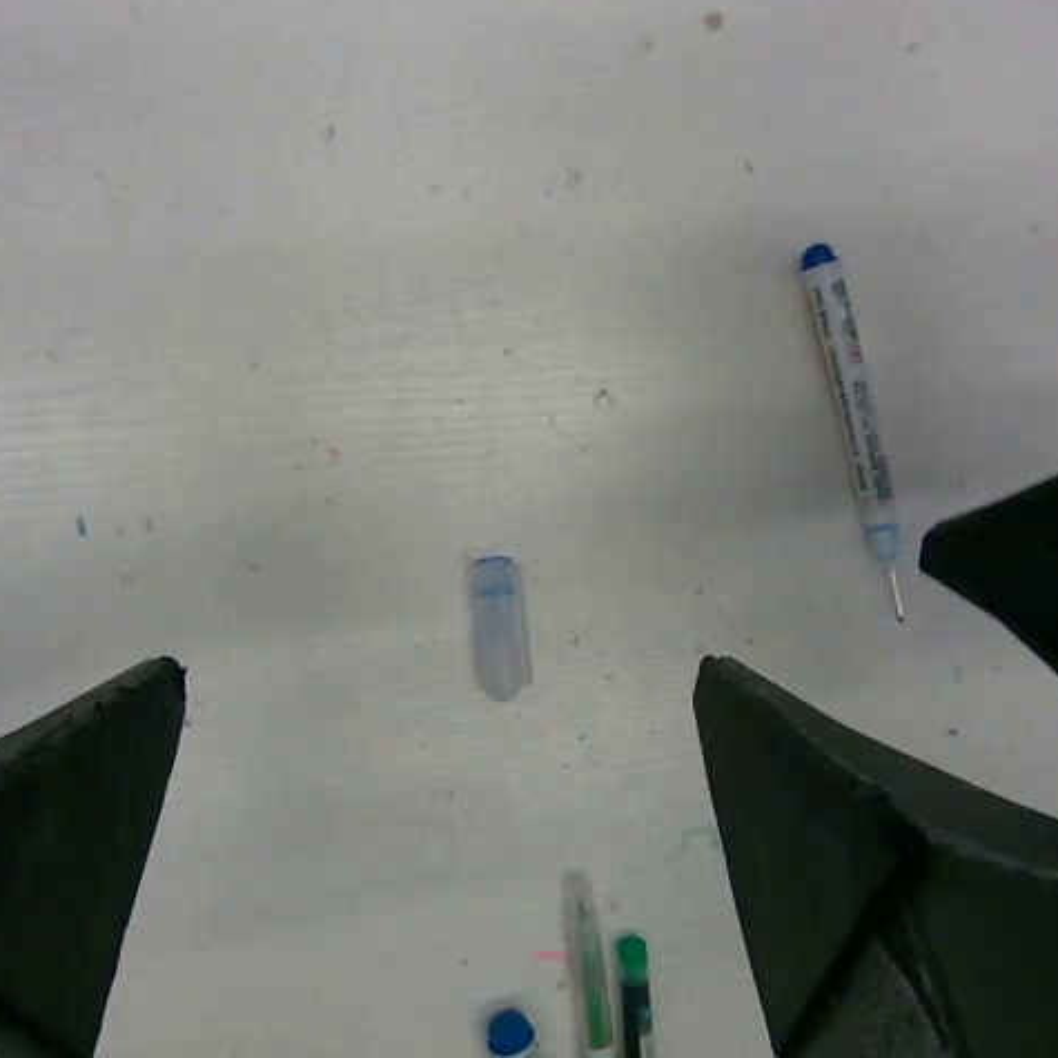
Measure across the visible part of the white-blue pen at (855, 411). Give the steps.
Actual size ≈ 12.0 cm
Opposite edges: (816, 246), (901, 599)
Size in pixels = √((901 - 816)² + (599 - 246)²) = 363 px
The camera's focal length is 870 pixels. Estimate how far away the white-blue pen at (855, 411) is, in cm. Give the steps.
Distance = focal length × actual size / size in pixels = 870 × 12.0 / 363 = 28.8 cm
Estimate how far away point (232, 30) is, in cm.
24.6
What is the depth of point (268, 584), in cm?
25.4
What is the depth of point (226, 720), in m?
0.25
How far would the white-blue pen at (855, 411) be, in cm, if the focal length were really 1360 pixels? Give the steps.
Distance = focal length × actual size / size in pixels = 1360 × 12.0 / 363 = 45.0 cm
